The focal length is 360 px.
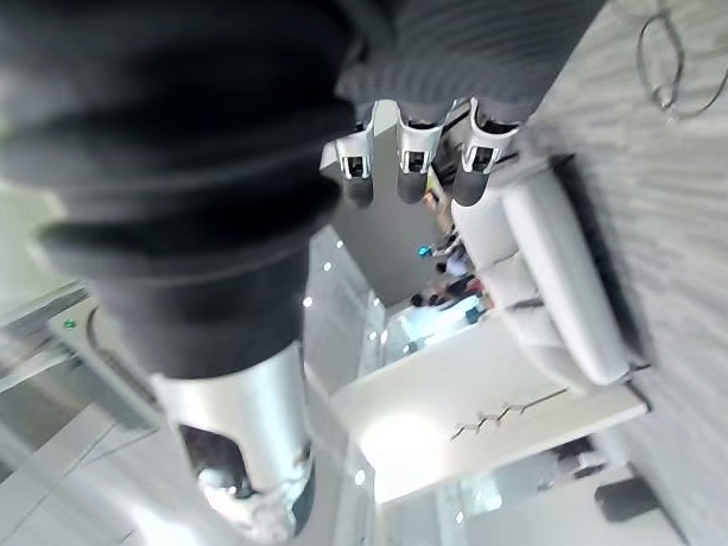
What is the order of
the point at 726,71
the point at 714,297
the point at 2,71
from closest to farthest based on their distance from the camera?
the point at 2,71
the point at 726,71
the point at 714,297

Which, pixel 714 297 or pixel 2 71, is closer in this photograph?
pixel 2 71

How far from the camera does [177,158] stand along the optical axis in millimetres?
118

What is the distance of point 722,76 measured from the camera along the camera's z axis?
815 mm

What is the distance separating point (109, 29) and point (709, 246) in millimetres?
1448

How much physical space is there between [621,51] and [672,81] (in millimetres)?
198

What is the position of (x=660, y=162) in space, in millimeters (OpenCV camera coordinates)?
(884, -330, 1106)

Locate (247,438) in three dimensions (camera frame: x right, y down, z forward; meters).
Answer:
(-0.068, 0.096, 0.205)

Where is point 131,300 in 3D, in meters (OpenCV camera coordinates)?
(-0.101, 0.012, 0.155)

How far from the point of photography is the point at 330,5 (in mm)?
132

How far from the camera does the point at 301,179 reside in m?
0.16

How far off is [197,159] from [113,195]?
34 mm

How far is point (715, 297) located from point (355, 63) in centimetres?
147.7

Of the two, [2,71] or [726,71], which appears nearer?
[2,71]

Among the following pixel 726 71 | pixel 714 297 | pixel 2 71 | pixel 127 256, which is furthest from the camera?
pixel 714 297

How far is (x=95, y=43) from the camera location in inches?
4.00

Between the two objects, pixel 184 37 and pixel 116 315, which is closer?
pixel 184 37

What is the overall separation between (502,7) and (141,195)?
15.8 cm

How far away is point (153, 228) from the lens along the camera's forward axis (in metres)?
0.13

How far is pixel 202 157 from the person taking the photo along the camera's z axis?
0.12 metres

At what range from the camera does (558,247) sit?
1.58 m

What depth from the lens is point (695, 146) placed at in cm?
96.5

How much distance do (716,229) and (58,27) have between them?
55.21 inches
